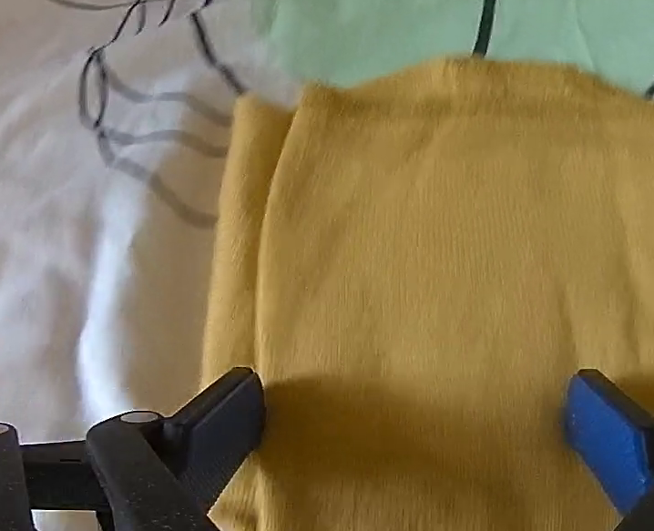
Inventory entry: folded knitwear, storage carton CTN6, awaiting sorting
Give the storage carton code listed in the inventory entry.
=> CTN6
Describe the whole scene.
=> A piece of mustard-yellow knit fabric, with a fold along its left side, lies on fabric that is white on the left and pale green at the top, with black line markings. Two gripper fingers, one with a black tip and one with a blue face, reach in from the bottom corners. Light and soft shadows fall across the cloth.
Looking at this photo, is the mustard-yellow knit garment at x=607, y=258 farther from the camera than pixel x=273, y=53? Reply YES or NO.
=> NO
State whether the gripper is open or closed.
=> Open
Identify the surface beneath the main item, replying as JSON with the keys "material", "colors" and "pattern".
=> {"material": "fabric", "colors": ["white", "pale green"], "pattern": "black lines"}
